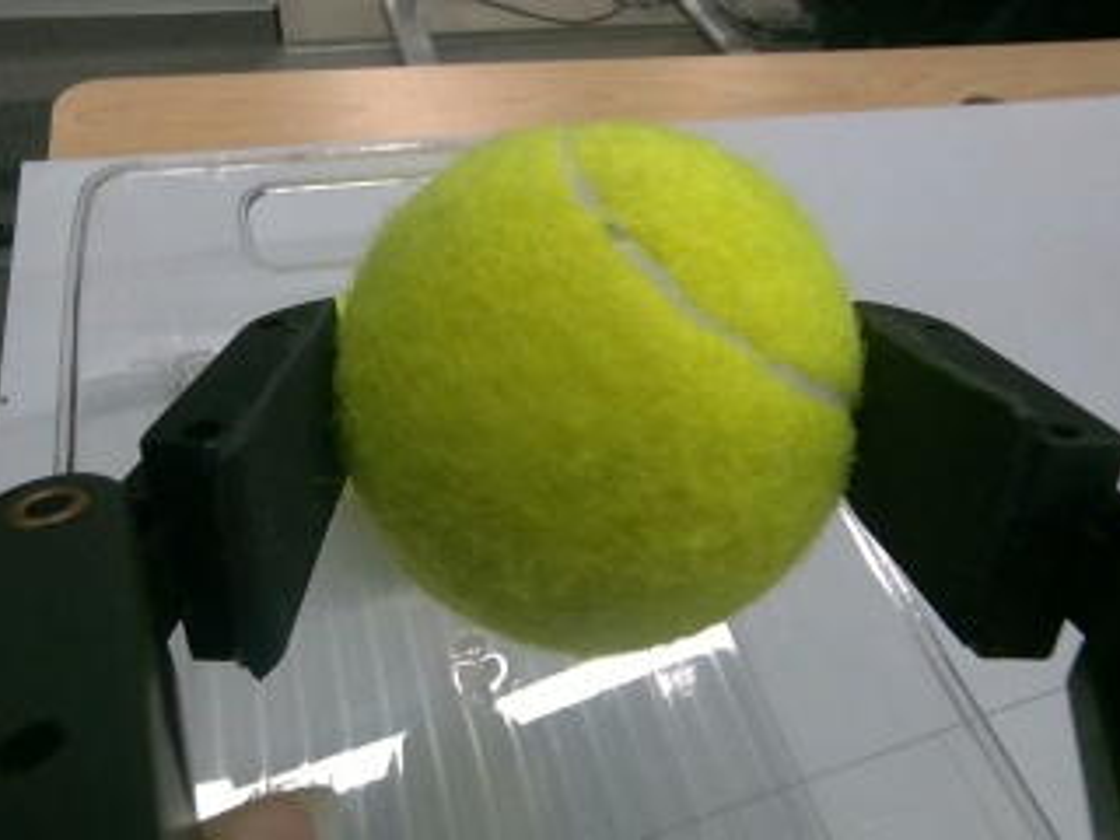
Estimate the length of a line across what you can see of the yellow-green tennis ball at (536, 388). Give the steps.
Real size ~ 6.6 cm
Endpoints: (337, 388), (859, 388)
Size in the image = 859 - 337 = 522 px
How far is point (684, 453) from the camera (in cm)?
8.2
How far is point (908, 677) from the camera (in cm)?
22.5
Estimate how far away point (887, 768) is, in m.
0.207
